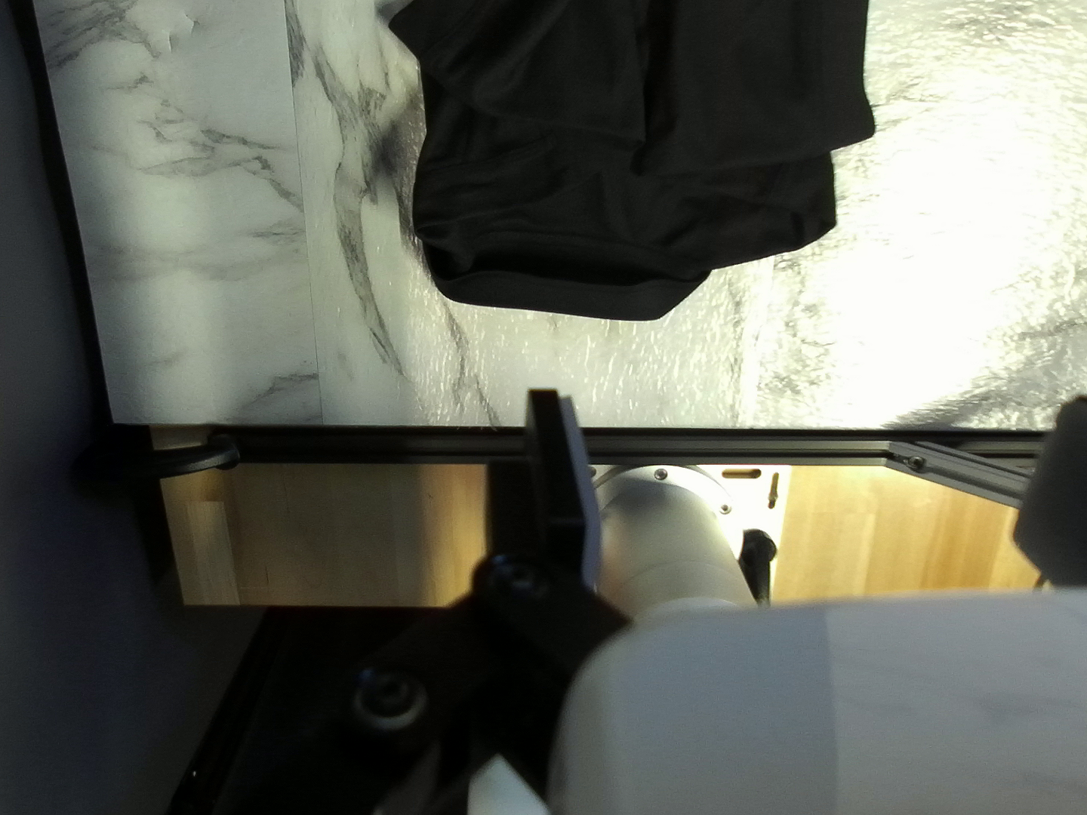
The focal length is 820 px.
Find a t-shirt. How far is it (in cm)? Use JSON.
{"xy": [642, 120], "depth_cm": 48.0}
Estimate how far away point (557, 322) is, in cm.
55.9
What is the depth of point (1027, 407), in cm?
55.9
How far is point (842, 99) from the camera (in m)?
0.48
